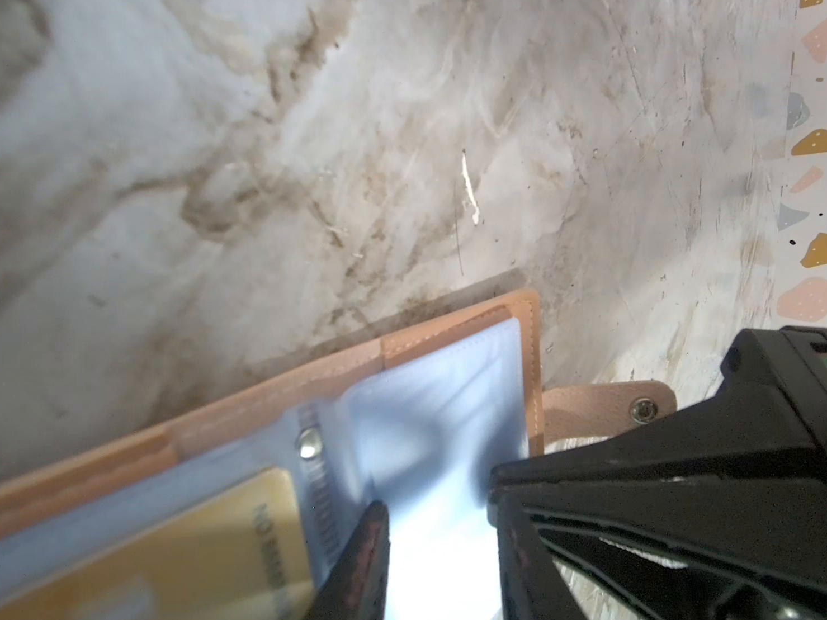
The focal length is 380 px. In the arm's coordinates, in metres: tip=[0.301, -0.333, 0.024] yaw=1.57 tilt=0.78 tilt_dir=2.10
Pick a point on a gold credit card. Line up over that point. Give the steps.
Gold credit card: pixel (174, 555)
Going straight down, the gripper lands at: (416, 510)
Offset right in the picture ≈ -0.052 m
Offset up in the picture ≈ 0.015 m (as if seen from straight overhead; perspective puts the point's pixel below the landing spot)
Picture right, in the arm's axes = (cos(yaw), sin(yaw)) = (cos(1.57), sin(1.57)) = (0.001, 1.000)
Picture up, in the arm's axes = (-sin(yaw), cos(yaw)) = (-1.000, 0.001)
Move = offset right · picture right + offset up · picture up = -0.052 · (0.001, 1.000) + 0.015 · (-1.000, 0.001) = (-0.015, -0.052) m
New position = tip + move = (0.301, -0.333) + (-0.015, -0.052) = (0.286, -0.385) m
Distance to move = √((-0.015)² + (-0.052)²) = 0.054 m
Lined up before the move (within 0.02 m)? 0.054 ≥ 0.02, so no
